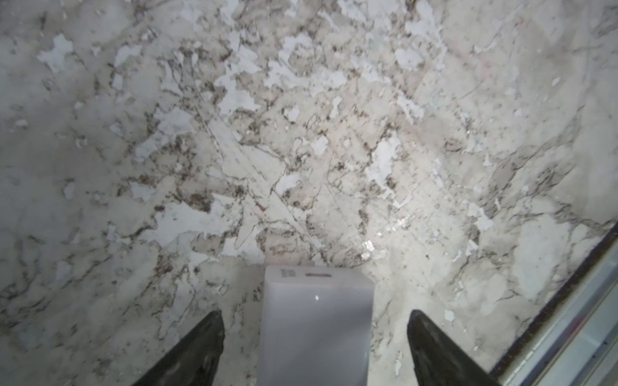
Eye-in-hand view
Operator: Camera distance of the surface at <87, 233>?
1) 0.149 m
2) 0.100 m
Robot: 2)
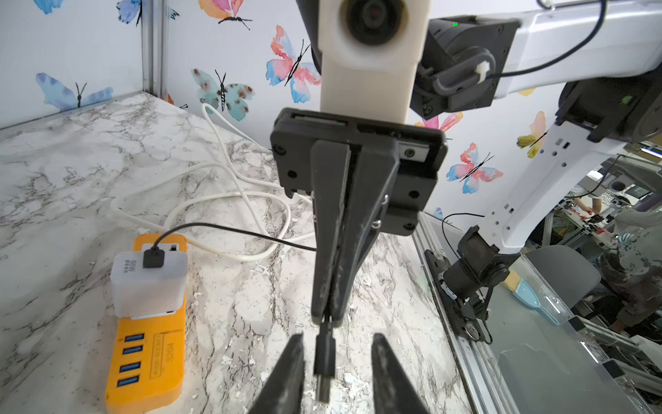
Operator: Camera distance of the power strip at <147, 357>?
1) 0.194 m
2) 0.103 m
3) 0.054 m
Robot: 1)
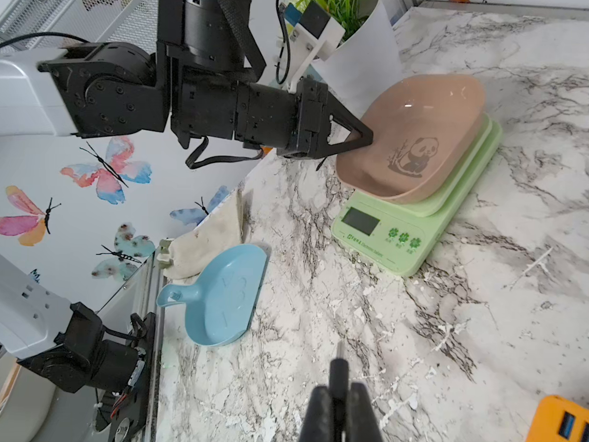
Operator: Camera distance of the surface at <3, 70>?
1) 0.259 m
2) 0.616 m
3) 0.399 m
4) 0.168 m
Robot: 1)
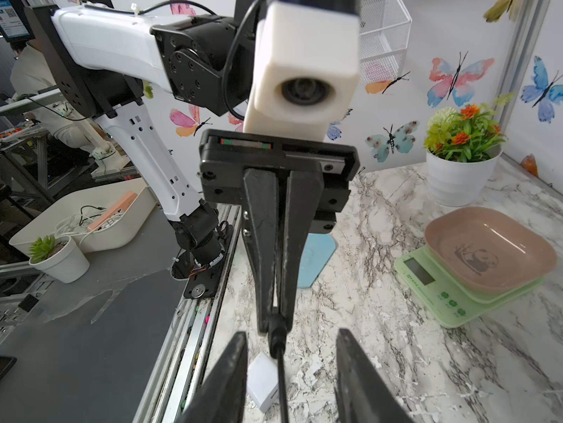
Operator: Camera distance of the small white charger cube at <263, 381>?
1) 0.154 m
2) 0.228 m
3) 0.104 m
4) 0.337 m
Robot: 4)
